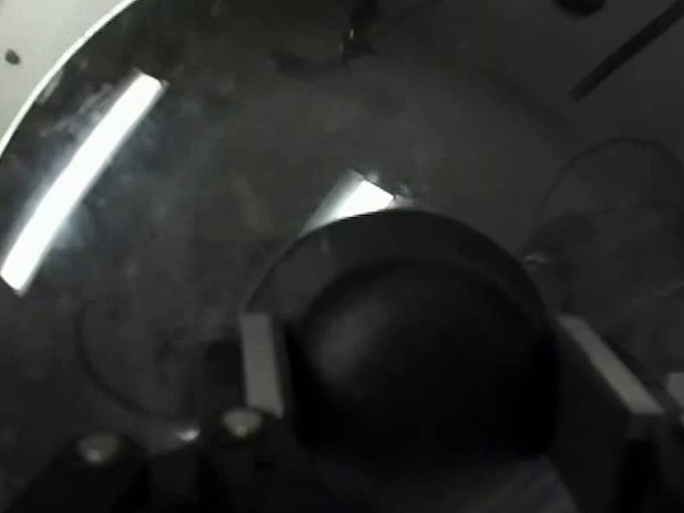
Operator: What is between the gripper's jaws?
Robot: A dark, rounded object
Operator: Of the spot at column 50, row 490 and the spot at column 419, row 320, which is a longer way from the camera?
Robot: the spot at column 419, row 320
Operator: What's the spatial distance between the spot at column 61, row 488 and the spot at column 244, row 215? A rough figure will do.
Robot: 10 centimeters
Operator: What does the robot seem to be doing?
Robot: It seems to be gripping or positioning an object over a shiny dark surface.
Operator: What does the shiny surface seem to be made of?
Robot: It looks like dark glass or another glossy, reflective material.
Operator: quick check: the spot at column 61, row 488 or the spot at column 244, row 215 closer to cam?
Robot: the spot at column 61, row 488
